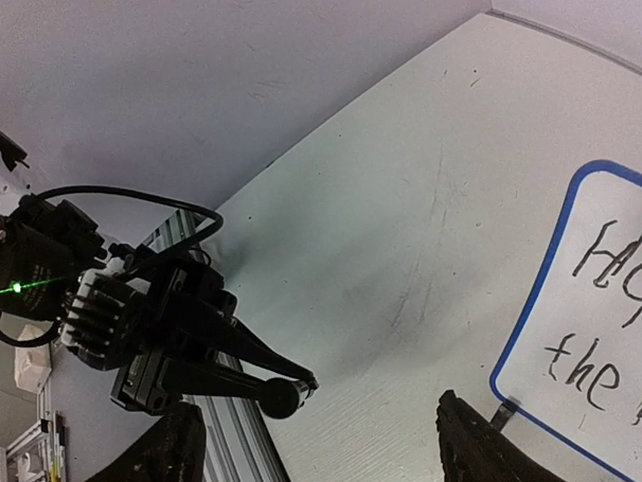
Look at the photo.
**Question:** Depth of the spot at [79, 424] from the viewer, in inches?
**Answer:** 20.5

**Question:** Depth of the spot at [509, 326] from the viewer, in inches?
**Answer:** 12.4

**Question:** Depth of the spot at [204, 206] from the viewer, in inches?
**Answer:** 25.0

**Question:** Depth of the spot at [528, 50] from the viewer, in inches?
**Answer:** 18.8

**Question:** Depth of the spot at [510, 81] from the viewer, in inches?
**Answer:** 18.3

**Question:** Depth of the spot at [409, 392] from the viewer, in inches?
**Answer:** 12.9

